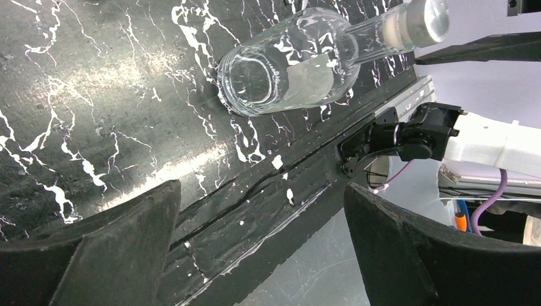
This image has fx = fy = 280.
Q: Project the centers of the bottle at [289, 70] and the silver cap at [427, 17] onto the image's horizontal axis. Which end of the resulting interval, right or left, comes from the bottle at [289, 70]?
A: Left.
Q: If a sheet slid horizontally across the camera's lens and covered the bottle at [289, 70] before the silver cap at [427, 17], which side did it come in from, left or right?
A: Left.
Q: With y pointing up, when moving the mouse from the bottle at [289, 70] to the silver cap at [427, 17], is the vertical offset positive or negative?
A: Positive.
